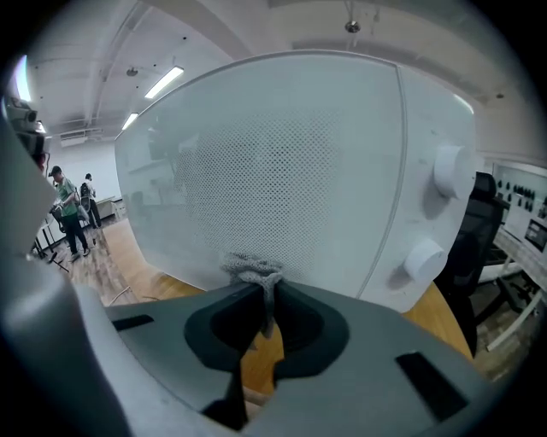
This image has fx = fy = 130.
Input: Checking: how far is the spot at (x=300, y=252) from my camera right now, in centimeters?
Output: Close to 11.1 centimetres.
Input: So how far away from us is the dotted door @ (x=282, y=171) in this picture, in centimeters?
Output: I'd estimate 9.7 centimetres.
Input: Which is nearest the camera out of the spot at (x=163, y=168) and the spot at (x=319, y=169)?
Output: The spot at (x=319, y=169), it seems.
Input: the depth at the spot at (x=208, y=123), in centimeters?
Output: Close to 9.5 centimetres.
